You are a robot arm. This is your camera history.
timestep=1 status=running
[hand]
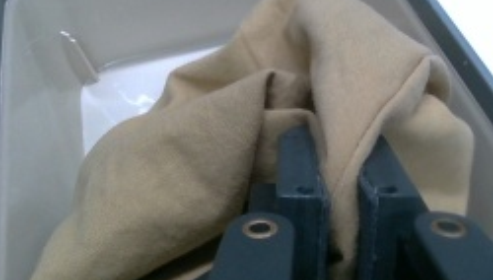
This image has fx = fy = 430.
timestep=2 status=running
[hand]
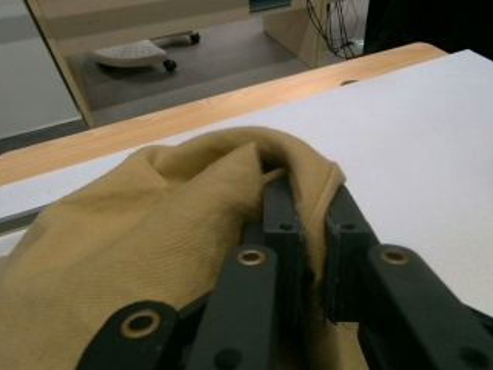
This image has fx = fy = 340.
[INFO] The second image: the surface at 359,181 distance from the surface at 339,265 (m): 0.33
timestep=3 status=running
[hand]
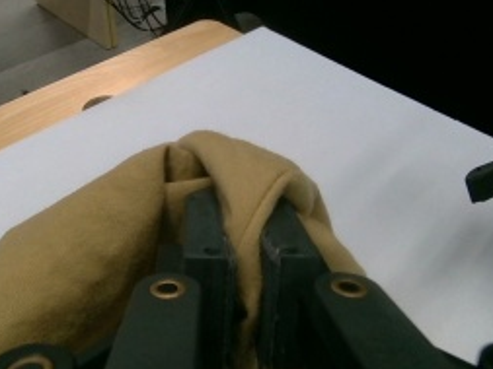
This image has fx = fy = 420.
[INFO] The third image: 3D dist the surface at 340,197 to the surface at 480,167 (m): 0.11
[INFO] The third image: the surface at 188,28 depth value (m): 0.61
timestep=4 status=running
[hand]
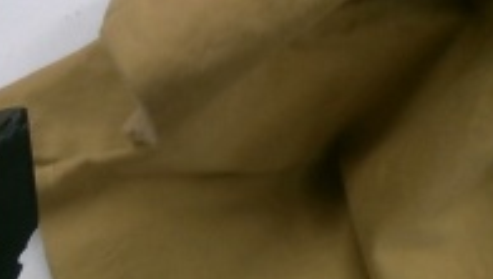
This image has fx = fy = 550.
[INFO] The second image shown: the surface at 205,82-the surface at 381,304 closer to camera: surface at 381,304
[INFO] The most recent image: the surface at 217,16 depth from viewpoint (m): 0.12
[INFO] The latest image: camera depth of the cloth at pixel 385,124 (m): 0.20
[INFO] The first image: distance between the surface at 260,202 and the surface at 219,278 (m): 0.03
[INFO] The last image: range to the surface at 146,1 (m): 0.12
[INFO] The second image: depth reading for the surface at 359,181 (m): 0.38
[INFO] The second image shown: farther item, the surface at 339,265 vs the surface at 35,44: surface at 35,44
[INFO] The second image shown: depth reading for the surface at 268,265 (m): 0.07
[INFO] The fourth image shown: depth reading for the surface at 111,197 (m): 0.22
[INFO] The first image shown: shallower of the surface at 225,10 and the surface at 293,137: surface at 293,137
